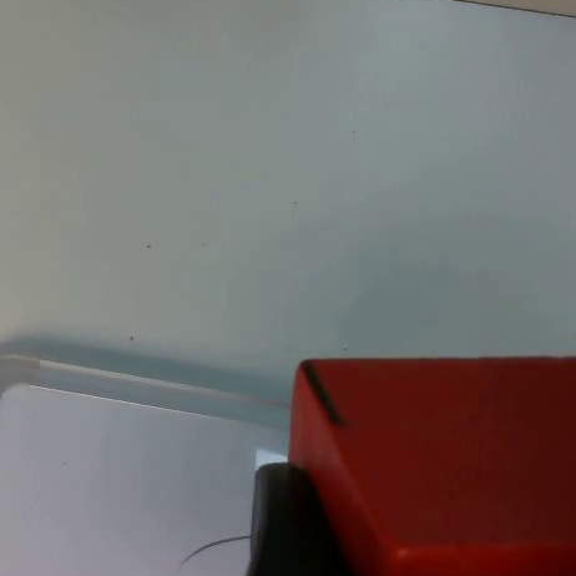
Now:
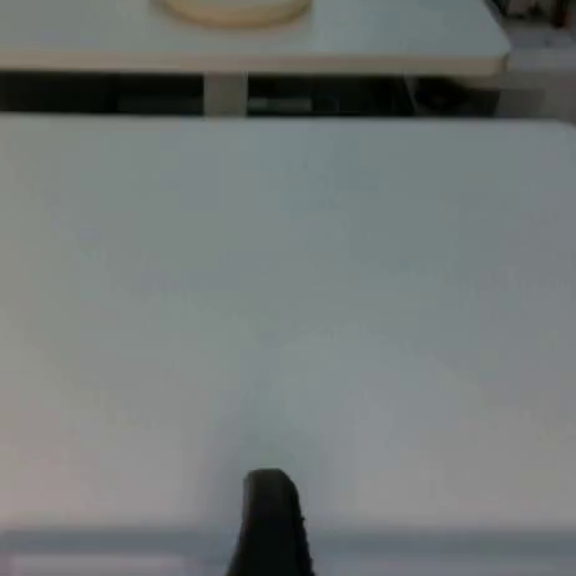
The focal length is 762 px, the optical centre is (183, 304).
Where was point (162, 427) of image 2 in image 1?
[273, 283]
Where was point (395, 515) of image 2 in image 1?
out of view
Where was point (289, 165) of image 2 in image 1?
[462, 38]
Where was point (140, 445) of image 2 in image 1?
[239, 299]
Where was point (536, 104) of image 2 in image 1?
out of view
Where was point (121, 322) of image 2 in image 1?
[230, 162]
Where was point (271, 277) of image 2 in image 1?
[434, 144]
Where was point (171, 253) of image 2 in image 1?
[302, 102]
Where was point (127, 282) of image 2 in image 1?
[243, 123]
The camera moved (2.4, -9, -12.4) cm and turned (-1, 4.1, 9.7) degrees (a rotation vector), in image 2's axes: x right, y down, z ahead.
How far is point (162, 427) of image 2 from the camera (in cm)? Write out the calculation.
Same point in image 1: (273, 283)
Lens distortion: small
With the camera's turn undone = (273, 283) rotated by (1, -4.1, -9.7) degrees = (212, 260)
Shift in y = 260 − 427 = -167 px
Pixels from centre = 260 − 304 = -44 px
Depth = (focal length × move down − pixels from centre × move ahead) ÷ shift = (762 × (-9) − (-44) × (-12.4)) ÷ (-167) = (-6858 − 545.6) ÷ (-167) = -7403.6 ÷ (-167) = 44.3 cm
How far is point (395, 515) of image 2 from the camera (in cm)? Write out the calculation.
Same point in image 1: out of view, so can't triangulate
Depth ≈ 39.9 cm
